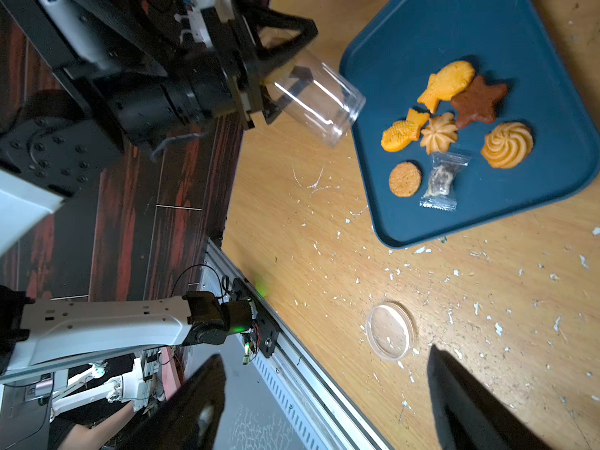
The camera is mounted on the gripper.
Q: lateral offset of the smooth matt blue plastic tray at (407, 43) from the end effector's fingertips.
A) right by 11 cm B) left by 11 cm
A)

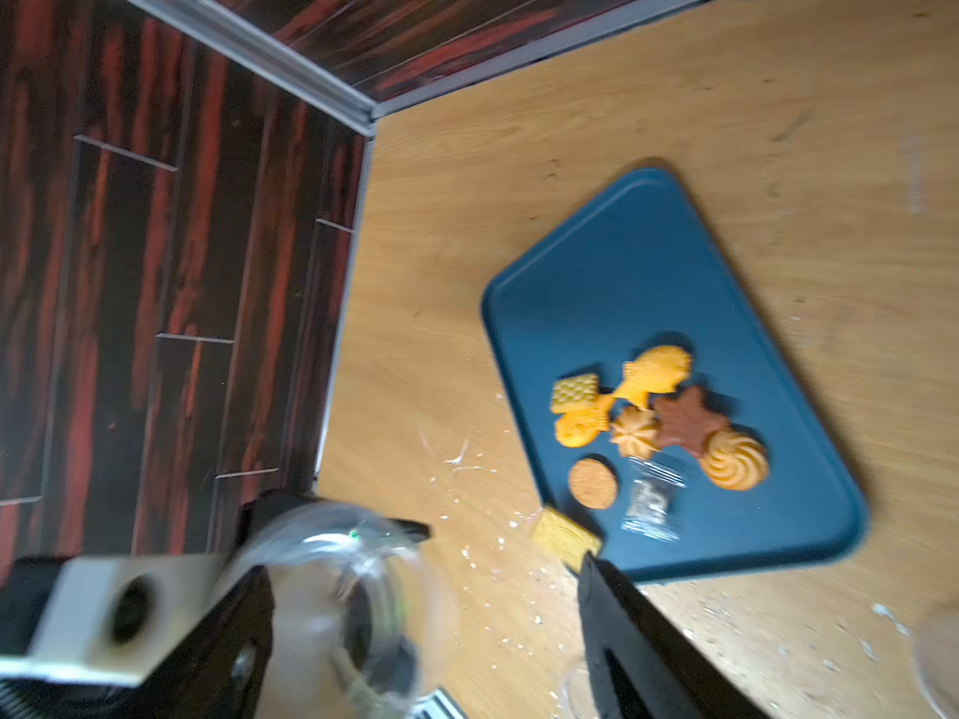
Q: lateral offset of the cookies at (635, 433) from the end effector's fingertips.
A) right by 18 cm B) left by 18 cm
A)

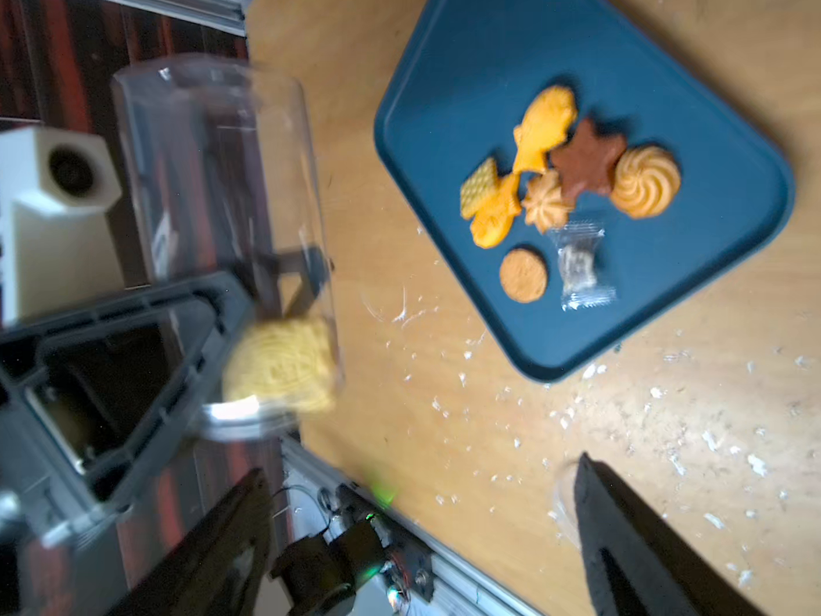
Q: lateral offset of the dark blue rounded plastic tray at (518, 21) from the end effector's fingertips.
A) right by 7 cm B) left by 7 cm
A)

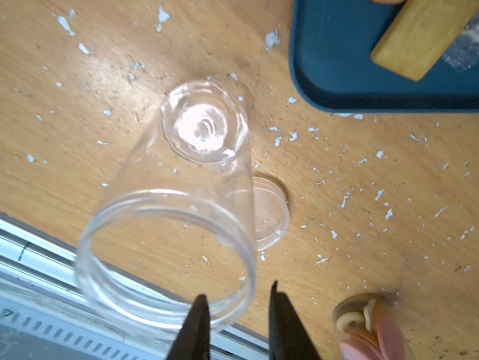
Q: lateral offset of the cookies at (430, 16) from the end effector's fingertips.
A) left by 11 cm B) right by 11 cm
B)

